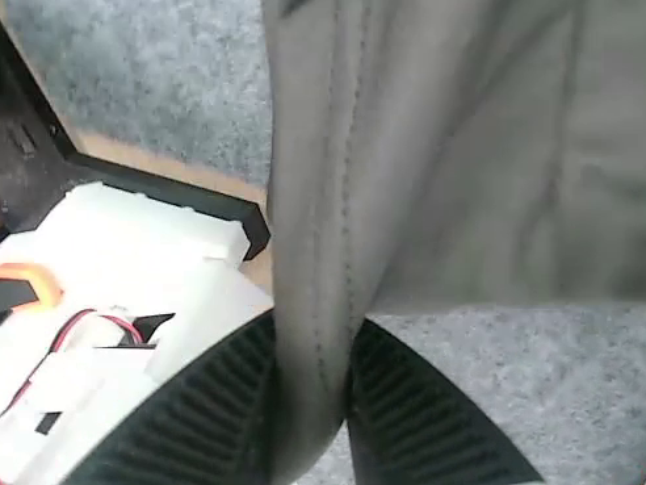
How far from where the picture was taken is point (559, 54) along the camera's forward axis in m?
0.136

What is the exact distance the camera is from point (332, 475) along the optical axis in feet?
0.877

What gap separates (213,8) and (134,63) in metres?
0.030

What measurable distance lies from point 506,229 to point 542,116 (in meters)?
0.033

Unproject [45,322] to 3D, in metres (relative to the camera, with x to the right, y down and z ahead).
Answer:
(-0.089, 0.026, 0.199)

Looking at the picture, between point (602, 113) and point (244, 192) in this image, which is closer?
point (602, 113)

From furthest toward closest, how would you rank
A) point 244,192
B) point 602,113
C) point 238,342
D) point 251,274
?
point 251,274 → point 244,192 → point 602,113 → point 238,342

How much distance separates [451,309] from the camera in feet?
0.622

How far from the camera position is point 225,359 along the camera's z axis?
11.2 centimetres

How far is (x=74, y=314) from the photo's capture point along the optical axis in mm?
198

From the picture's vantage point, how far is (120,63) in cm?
17.1

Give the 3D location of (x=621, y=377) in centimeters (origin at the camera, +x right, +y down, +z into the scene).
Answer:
(10.3, 4.7, 20.1)

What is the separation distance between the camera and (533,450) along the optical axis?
0.232 meters

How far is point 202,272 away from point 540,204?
0.101 metres

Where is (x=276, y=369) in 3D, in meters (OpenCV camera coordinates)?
(-0.009, 0.024, 0.116)

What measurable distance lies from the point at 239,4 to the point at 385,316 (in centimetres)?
11.1

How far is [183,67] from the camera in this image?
16.7 cm

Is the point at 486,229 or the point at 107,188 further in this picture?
the point at 107,188

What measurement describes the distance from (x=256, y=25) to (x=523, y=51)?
0.069m

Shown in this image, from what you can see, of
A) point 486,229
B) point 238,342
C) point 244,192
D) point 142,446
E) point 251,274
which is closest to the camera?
point 142,446

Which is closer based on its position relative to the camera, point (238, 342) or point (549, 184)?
point (238, 342)

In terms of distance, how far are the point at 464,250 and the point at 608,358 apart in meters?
0.074

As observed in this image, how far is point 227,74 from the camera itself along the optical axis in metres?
0.166
